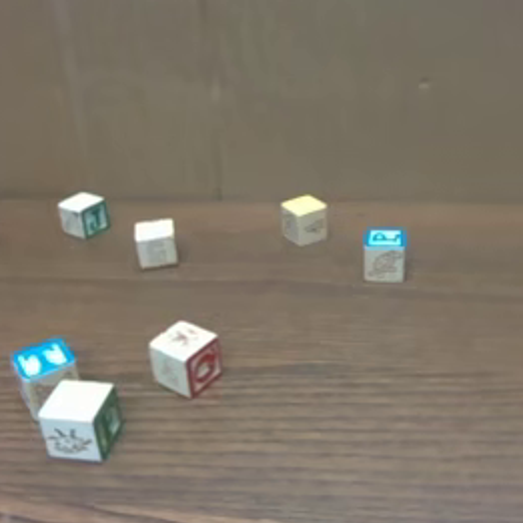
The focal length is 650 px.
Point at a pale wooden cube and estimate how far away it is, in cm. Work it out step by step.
Pixel: (185, 359)
Edge pixels: (157, 380), (217, 337)
Apparent size = √((217 − 157)² + (380 − 337)²) = 74 px
Actual size ≈ 4.6 cm
Distance = focal length × actual size ÷ apparent size = 650 × 4.6 ÷ 74 = 40.4 cm
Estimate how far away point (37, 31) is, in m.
0.617
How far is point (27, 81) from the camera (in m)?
0.642
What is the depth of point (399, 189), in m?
0.627
